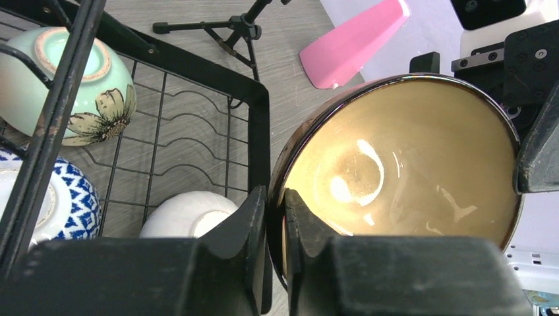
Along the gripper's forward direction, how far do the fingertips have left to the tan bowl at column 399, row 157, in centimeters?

2.3 centimeters

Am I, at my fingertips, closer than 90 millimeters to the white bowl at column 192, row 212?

No

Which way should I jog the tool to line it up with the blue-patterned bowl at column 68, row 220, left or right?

Left

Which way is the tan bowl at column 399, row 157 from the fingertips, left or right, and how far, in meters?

Right: 0.072 meters

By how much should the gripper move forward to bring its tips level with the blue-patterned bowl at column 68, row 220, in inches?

1.0 inches

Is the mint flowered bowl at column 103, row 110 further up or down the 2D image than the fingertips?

Up

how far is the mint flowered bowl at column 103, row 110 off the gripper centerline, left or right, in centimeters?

Left: 16.4 centimeters

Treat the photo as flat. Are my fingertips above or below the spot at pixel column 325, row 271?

Above

